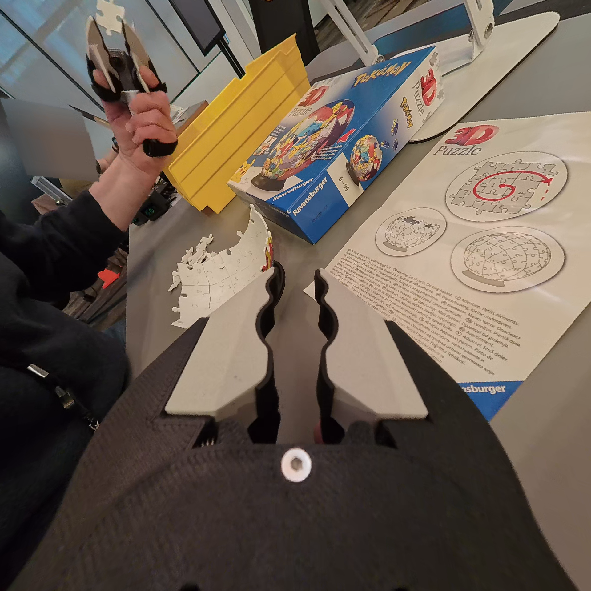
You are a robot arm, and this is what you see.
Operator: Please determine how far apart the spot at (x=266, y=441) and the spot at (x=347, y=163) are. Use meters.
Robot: 0.23 meters
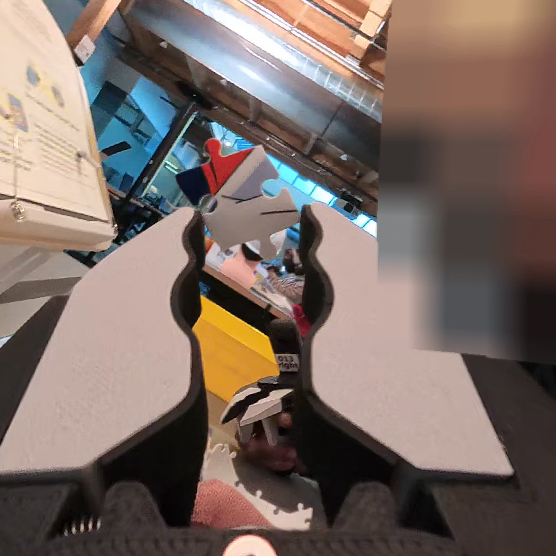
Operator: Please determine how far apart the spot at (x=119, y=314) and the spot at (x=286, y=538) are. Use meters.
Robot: 0.05 meters
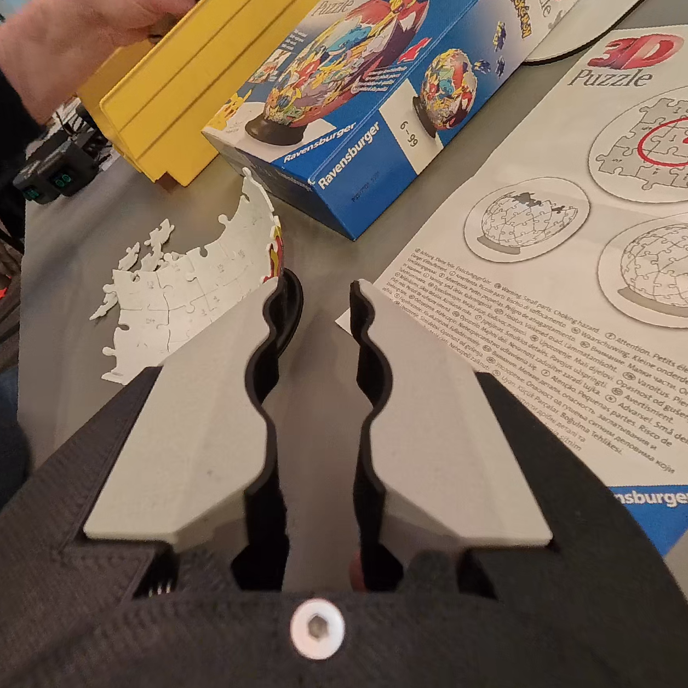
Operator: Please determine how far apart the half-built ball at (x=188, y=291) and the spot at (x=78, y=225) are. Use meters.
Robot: 0.41 meters
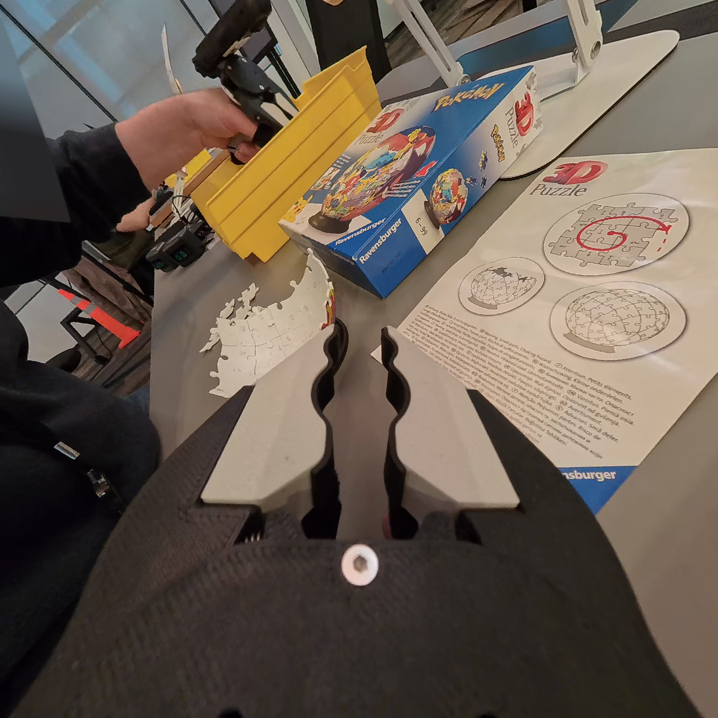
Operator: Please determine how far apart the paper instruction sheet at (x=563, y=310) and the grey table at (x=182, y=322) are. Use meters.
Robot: 0.52 meters
